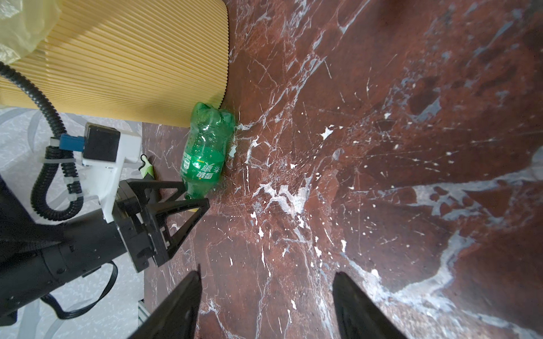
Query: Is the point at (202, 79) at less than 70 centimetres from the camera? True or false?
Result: true
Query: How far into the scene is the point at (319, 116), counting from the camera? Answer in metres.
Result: 0.195
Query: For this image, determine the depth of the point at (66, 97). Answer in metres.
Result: 0.203
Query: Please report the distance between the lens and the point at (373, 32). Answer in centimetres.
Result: 16.2
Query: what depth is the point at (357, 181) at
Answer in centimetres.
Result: 16.6
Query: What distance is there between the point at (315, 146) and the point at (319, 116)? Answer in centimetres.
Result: 2.9
